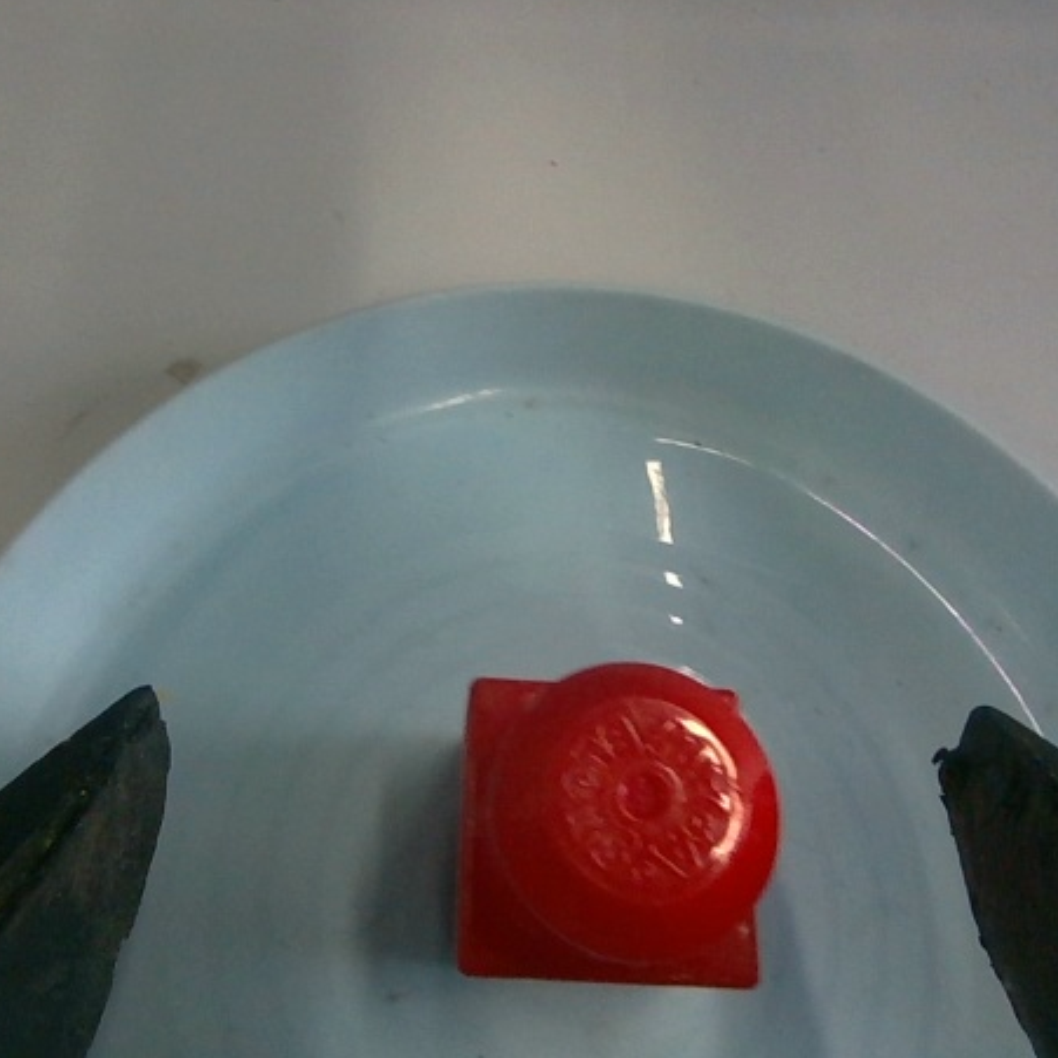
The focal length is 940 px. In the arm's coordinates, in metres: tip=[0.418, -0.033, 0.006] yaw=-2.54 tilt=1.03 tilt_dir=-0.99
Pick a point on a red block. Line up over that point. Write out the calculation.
Red block: at (622, 824)
Going straight down, the gripper lands at: (560, 724)
Offset right in the picture ≈ 0.004 m
Offset up in the picture ≈ -0.014 m
Picture right, in the arm's axes = (cos(yaw), sin(yaw)) = (cos(-2.54), sin(-2.54)) = (-0.824, -0.566)
Picture up, in the arm's axes = (-sin(yaw), cos(yaw)) = (0.566, -0.824)
Move = offset right · picture right + offset up · picture up = 0.004 · (-0.824, -0.566) + (-0.014) · (0.566, -0.824) = (-0.011, 0.009) m
Goal = tip + move = (0.418, -0.033) + (-0.011, 0.009) = (0.407, -0.024) m
Distance to move = √((-0.011)² + 0.009²) = 0.014 m
Lined up before moving (within 0.02 m)? 0.014 < 0.02, so yes
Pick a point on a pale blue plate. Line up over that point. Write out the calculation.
Pale blue plate: at (296, 543)
Going straight down, the gripper lands at: (560, 724)
Offset right in the picture ≈ -0.037 m
Offset up in the picture ≈ 0.038 m
Picture right, in the arm's axes = (cos(yaw), sin(yaw)) = (cos(-2.54), sin(-2.54)) = (-0.824, -0.566)
Picture up, in the arm's axes = (-sin(yaw), cos(yaw)) = (0.566, -0.824)
Move = offset right · picture right + offset up · picture up = -0.037 · (-0.824, -0.566) + 0.038 · (0.566, -0.824) = (0.052, -0.010) m
Goal = tip + move = (0.418, -0.033) + (0.052, -0.010) = (0.470, -0.043) m
Distance to move = √(0.052² + (-0.010)²) = 0.053 m
Lined up before moving (within 0.02 m)? 0.053 ≥ 0.02, so no
